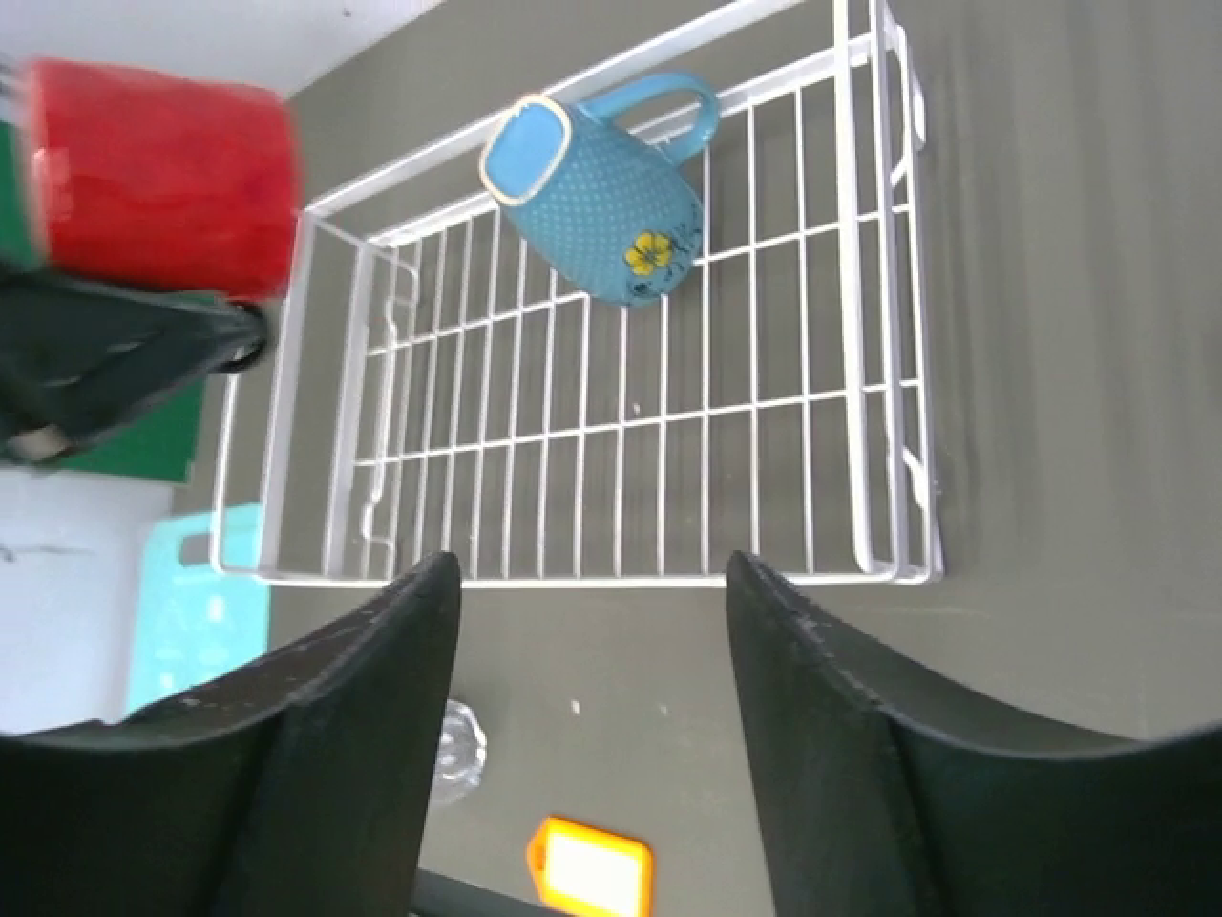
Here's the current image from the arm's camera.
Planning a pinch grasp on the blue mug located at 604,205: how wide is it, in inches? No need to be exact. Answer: ~4 in.
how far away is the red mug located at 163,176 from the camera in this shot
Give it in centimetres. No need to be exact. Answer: ~26 cm.
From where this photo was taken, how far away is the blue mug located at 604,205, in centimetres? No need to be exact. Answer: ~36 cm.
